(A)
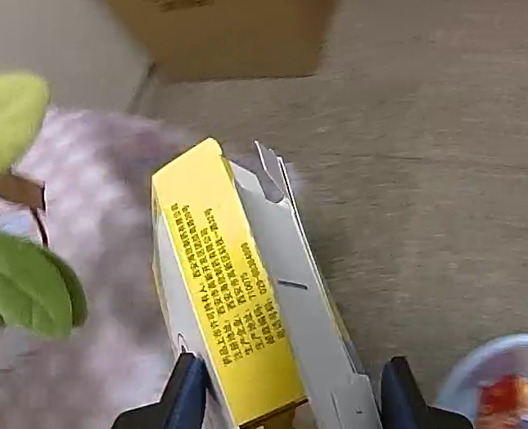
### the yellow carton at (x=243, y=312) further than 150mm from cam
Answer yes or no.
No.

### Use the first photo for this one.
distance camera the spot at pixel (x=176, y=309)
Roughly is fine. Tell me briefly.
Maybe 127mm.

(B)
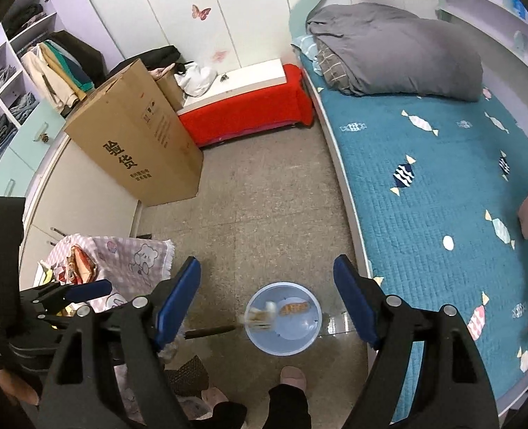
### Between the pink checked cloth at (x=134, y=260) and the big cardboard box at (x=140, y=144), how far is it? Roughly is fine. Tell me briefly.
649mm or so.

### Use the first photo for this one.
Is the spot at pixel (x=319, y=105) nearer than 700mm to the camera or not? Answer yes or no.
No.

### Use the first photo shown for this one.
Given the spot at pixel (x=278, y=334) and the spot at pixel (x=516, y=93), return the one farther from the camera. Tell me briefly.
I think the spot at pixel (x=516, y=93).

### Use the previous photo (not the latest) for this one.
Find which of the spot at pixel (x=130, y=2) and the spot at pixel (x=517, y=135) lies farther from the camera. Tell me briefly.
The spot at pixel (x=130, y=2) is farther.

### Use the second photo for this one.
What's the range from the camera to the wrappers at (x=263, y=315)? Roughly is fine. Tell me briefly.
745mm or so.

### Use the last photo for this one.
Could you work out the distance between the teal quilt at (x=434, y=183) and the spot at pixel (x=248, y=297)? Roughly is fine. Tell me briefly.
Best guess: 867mm.

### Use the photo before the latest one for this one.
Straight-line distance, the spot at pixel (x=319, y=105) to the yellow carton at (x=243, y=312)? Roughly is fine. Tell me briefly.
They're about 1084mm apart.

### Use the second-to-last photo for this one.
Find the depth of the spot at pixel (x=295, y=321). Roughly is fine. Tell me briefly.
The camera is 107mm from the spot at pixel (x=295, y=321).

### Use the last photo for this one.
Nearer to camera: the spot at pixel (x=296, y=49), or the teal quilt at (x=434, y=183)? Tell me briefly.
The teal quilt at (x=434, y=183) is closest.

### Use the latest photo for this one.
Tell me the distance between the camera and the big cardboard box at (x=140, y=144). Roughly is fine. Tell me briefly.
Approximately 891mm.

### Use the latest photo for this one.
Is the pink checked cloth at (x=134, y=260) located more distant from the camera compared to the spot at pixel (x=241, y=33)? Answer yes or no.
No.

